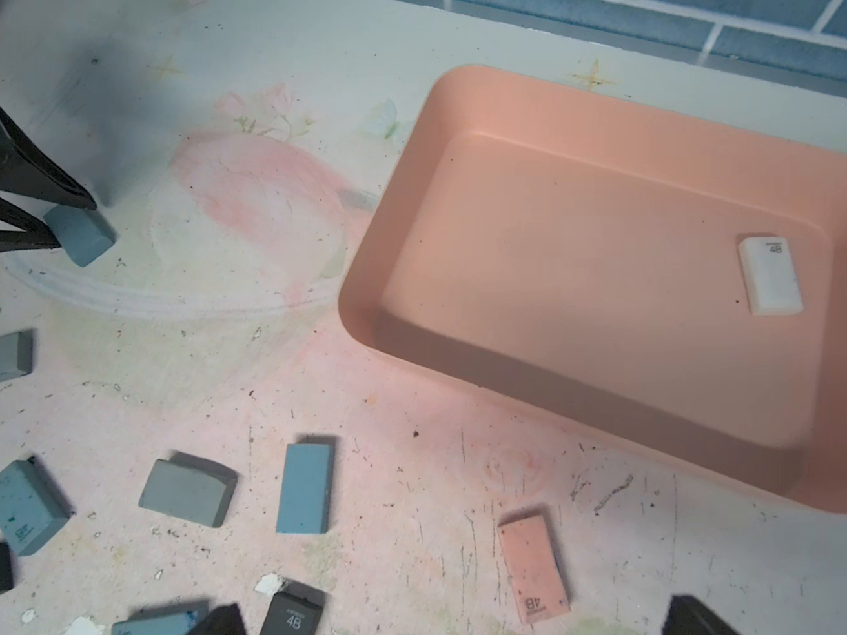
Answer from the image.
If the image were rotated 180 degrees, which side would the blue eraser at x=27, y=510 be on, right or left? right
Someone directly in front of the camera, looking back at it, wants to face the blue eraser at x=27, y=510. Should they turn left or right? right
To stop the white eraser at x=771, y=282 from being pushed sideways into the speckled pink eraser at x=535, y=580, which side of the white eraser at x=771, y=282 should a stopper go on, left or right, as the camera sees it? left
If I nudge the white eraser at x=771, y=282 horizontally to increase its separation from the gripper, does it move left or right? right
